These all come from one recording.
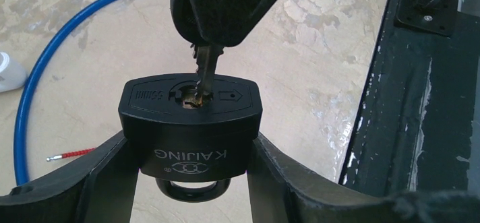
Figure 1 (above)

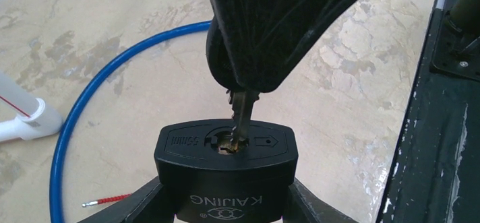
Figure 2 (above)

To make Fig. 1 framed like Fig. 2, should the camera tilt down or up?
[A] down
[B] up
B
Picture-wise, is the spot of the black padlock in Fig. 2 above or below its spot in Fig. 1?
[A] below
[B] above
A
